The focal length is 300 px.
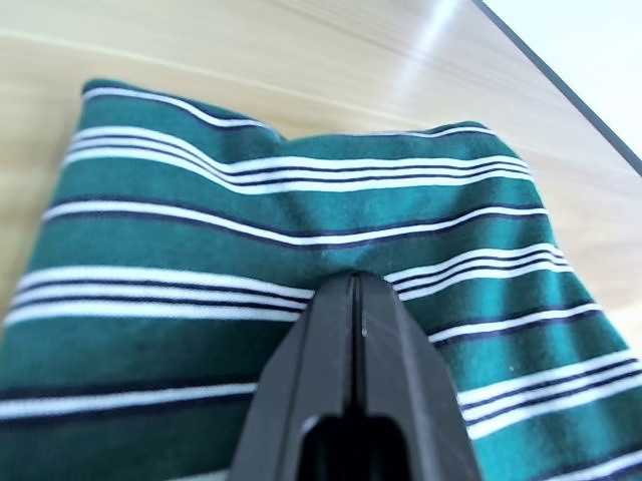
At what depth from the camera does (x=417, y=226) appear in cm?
10.9

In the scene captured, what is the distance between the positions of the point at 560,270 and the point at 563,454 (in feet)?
0.215

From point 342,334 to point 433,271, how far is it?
0.170 ft

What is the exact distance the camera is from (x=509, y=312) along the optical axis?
10.1cm

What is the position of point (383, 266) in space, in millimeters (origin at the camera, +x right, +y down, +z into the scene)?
(19, 3, 101)

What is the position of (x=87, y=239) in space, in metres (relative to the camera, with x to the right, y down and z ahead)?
(-0.053, -0.004, 0.068)

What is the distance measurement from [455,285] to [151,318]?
0.088 meters

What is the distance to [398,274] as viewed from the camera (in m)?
0.101

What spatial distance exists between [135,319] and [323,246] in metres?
0.053

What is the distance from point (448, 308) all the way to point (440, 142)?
2.83 inches

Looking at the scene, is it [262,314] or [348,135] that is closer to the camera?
[262,314]

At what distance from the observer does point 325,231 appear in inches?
3.80

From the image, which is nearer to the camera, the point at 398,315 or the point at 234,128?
the point at 398,315

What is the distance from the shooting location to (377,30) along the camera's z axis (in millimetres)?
253

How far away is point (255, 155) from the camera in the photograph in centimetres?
9.9

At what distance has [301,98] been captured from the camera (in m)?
0.163

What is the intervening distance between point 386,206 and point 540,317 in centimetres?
6.4

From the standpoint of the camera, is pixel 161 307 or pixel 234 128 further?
pixel 234 128

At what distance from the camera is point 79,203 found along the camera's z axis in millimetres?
70

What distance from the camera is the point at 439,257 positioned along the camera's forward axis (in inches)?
4.17

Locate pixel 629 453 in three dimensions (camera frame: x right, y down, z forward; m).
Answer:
(0.090, 0.058, 0.086)

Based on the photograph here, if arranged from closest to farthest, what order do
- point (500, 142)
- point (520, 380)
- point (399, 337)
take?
point (399, 337) → point (520, 380) → point (500, 142)

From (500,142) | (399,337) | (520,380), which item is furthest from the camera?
(500,142)
